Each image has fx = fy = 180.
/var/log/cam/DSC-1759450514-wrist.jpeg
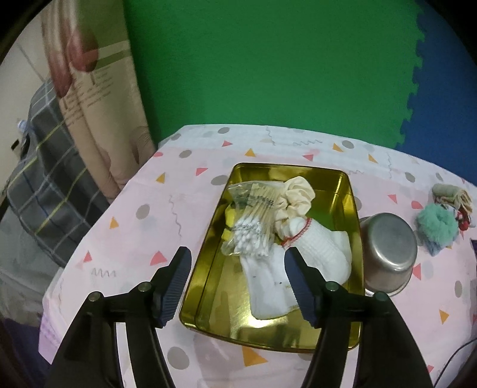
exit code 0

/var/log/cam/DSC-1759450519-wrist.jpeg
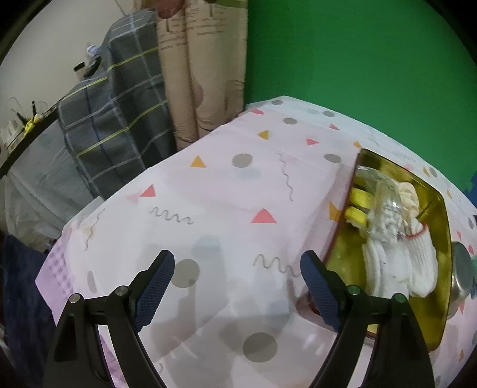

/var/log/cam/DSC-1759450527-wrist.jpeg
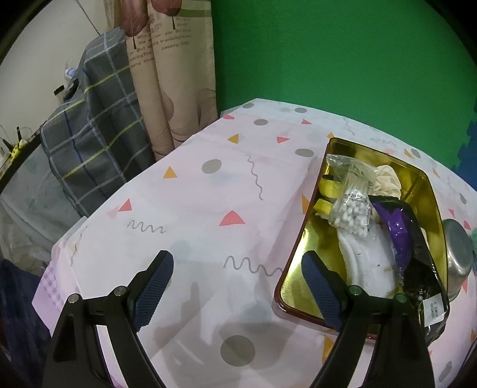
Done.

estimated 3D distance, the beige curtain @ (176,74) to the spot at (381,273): 18.9 in
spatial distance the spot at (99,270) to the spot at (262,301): 8.1 in
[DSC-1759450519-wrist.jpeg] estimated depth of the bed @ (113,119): 17.0 in
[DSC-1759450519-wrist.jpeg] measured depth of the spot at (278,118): 14.6 in
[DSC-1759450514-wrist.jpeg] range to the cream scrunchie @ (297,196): 9.5 in
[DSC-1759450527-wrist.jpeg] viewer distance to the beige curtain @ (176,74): 12.5 in
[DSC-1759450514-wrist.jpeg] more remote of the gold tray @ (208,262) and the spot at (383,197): the spot at (383,197)
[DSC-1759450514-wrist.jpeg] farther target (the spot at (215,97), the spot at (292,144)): the spot at (215,97)
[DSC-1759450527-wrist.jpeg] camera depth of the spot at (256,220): 8.2 in
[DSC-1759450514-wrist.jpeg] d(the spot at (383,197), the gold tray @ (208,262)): 12.2 in
